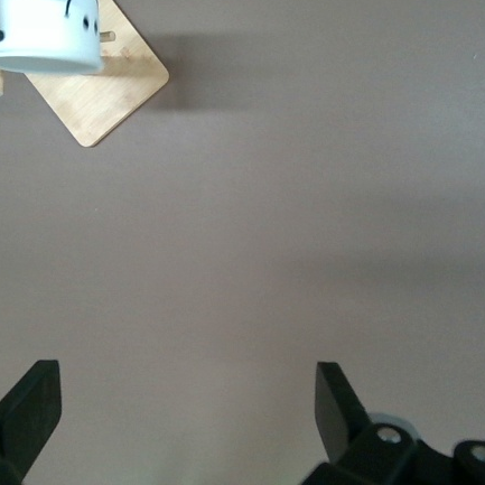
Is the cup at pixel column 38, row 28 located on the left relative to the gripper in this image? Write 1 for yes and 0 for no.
1
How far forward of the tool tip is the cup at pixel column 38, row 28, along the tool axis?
165 millimetres
